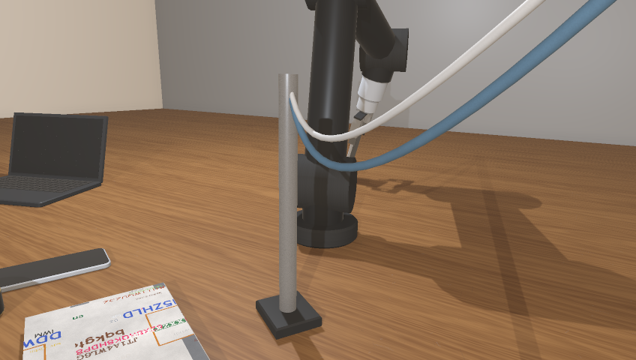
camera to the point at (374,94) distance pls
Answer in cm. Leave out the unit.
=> 103
Compared with the point at (526,5), is the laptop at (53,157) closer to the camera? Reply YES or NO.
=> NO
distance from camera to the point at (63,236), in cm? Leave out the unit.
=> 74
what is distance of the point at (384,100) to the camera
Answer in cm. Leave out the unit.
=> 266
How far is the point at (25,310) from me, looking through this camera, in cm? Leave out the unit.
=> 51
Is the point at (518,85) more distant from the camera than 400 centimeters? Reply YES or NO.
=> NO
Kindly provide the distance between the point at (384,100) and the laptop at (53,157). Answer in cm. Leave out the unit.
=> 201
Range to the point at (484,3), in cm? Leave out the unit.
=> 224
